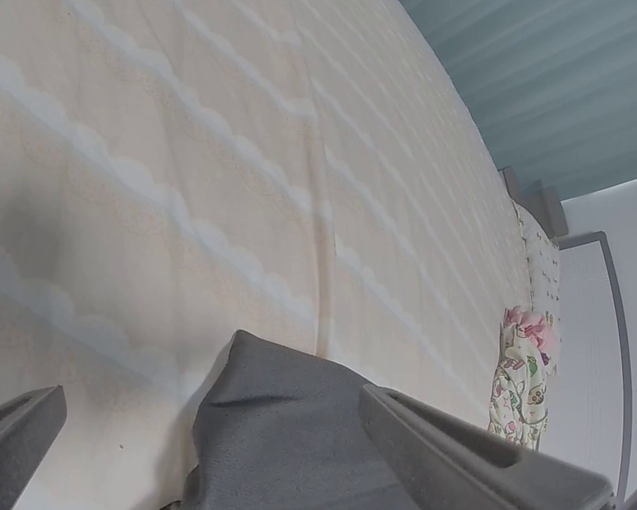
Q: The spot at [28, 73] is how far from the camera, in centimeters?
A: 9.7 cm
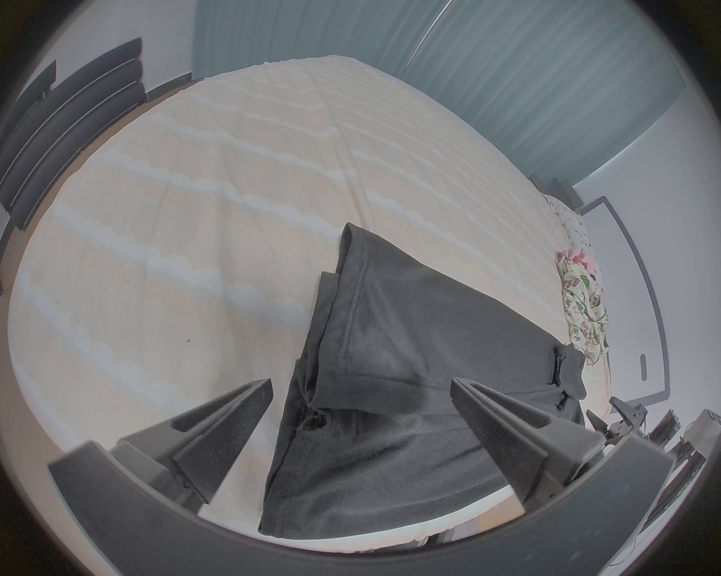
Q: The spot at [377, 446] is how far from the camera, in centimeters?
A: 9.8 cm
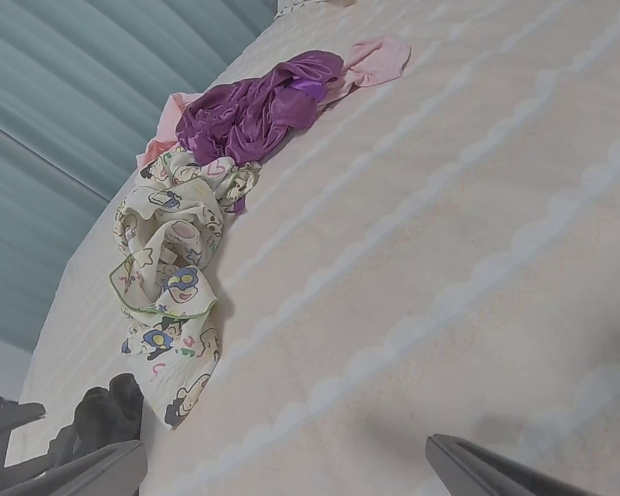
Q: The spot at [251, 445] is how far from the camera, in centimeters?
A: 17.2 cm
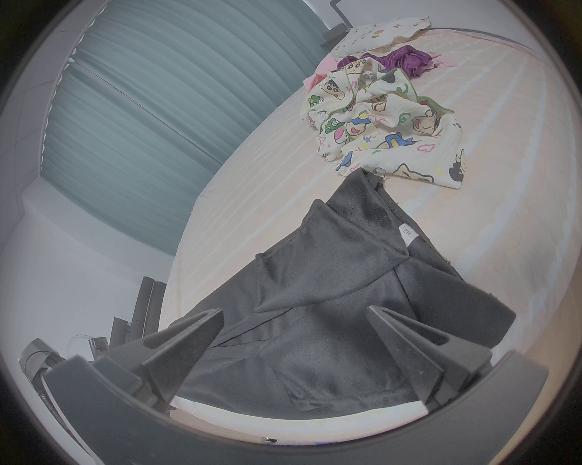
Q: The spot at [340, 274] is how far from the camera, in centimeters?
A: 13.8 cm
